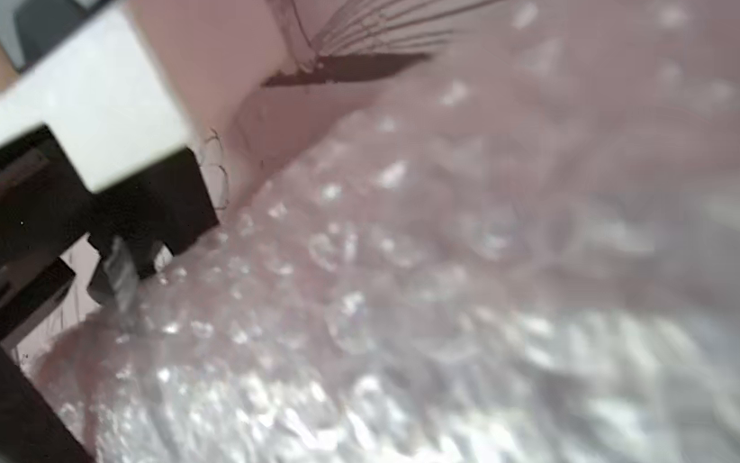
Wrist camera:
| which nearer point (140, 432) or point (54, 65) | Point (54, 65) |
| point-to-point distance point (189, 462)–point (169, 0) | 0.069m |
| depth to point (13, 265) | 0.124m |
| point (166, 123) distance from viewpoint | 0.082m |
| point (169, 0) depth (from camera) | 0.081m |
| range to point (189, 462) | 0.098m |
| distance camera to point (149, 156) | 0.085m |
